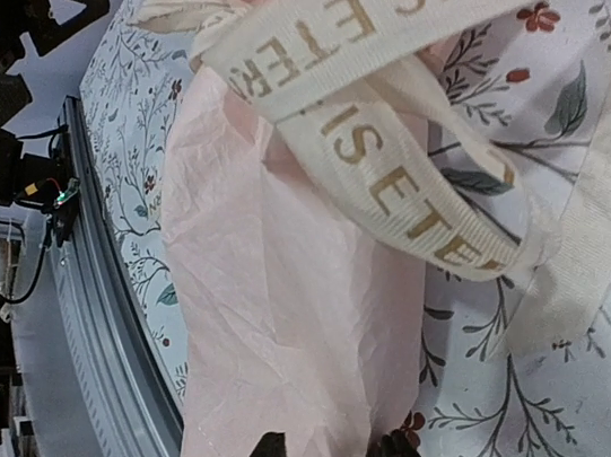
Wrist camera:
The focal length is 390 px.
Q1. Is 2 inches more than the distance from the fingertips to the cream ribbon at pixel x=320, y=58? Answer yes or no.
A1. No

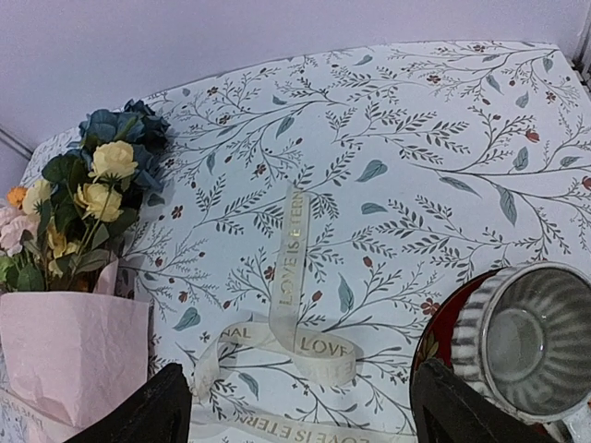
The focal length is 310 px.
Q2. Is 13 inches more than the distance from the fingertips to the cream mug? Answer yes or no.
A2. Yes

